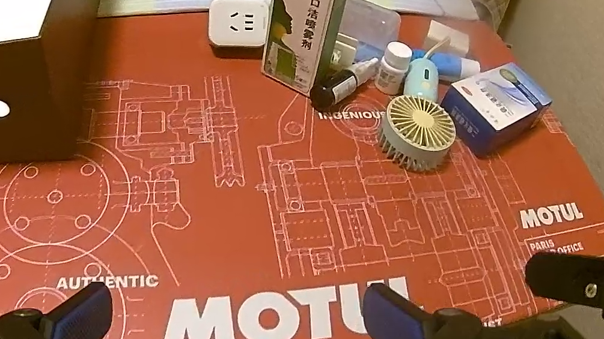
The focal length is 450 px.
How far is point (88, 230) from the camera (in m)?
0.30
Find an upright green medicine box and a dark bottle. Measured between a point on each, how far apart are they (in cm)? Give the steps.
Upright green medicine box: pixel (303, 24), depth ~ 35.1 cm
Dark bottle: pixel (339, 86), depth ~ 37.8 cm
Offset in the image plane ~ 5.8 cm
Depth offset = 37.8 - 35.1 = 2.7 cm
Distance = sqrt(offset in the image plane**2 + depth offset**2) = sqrt(5.8**2 + 2.7**2) = 6.4 cm
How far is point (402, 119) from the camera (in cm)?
34.4
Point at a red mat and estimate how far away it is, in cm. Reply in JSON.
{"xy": [189, 218], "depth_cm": 31.4}
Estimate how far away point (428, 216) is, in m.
0.33
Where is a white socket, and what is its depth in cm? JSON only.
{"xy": [237, 24], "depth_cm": 40.9}
